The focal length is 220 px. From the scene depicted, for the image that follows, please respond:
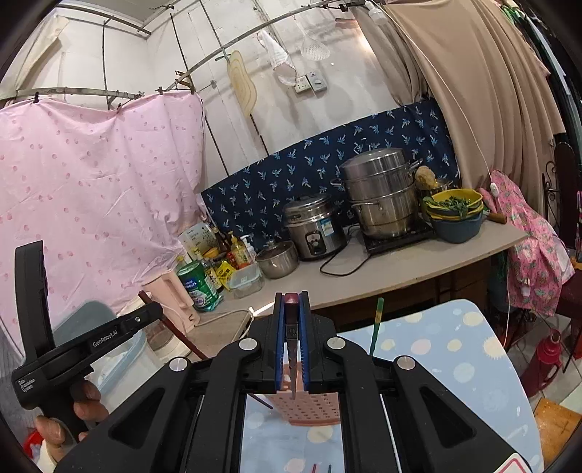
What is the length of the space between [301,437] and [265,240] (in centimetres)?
114.7

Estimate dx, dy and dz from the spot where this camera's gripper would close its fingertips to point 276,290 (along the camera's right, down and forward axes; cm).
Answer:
(-6.4, 14.8, 75.9)

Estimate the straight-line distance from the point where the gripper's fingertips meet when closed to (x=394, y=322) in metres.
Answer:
0.505

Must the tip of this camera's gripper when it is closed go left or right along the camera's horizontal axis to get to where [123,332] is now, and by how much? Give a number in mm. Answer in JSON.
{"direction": "left", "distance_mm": 127}

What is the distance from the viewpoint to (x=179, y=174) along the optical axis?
105.6 centimetres

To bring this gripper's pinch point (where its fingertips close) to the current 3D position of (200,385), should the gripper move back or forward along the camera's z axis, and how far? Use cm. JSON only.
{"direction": "back", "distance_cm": 7.0}

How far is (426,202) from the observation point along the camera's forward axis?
72.9cm

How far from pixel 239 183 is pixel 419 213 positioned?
0.942 meters

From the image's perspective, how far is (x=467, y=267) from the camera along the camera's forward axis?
0.665 metres

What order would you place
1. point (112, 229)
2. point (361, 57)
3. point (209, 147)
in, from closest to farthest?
point (112, 229), point (361, 57), point (209, 147)

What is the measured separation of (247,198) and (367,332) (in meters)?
0.983

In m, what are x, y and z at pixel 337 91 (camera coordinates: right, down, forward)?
(0.252, -0.849, 1.031)

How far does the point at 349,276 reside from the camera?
2.550ft

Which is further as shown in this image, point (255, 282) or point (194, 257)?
point (194, 257)

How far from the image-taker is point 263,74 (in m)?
1.048

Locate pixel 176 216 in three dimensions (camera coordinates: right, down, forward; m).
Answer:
(-0.617, -0.147, 1.084)

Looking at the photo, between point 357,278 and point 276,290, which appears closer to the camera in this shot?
point 357,278

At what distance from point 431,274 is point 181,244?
3.815ft

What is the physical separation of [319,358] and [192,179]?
1325 mm

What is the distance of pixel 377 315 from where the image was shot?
30.9cm

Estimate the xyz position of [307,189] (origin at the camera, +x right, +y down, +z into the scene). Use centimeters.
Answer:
(8.1, -29.0, 116.1)

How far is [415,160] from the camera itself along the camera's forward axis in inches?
38.07

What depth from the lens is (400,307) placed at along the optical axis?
775mm

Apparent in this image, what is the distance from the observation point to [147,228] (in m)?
0.853

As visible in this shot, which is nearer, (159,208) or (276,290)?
(276,290)

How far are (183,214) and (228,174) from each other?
383mm

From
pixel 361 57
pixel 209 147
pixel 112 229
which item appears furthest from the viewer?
pixel 209 147
